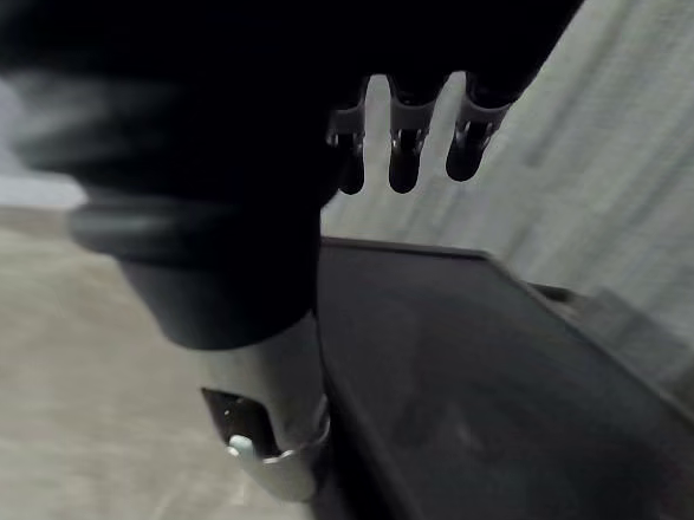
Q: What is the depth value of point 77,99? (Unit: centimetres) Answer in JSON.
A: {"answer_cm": 4.2}
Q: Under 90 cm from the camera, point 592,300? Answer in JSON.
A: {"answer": true}
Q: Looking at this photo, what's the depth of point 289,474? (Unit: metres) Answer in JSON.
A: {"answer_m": 0.091}
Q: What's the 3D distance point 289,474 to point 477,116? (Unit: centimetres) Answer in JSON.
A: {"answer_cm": 13.3}
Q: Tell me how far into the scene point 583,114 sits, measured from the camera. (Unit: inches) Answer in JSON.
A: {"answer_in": 24.6}
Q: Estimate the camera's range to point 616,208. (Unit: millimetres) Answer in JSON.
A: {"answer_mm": 583}
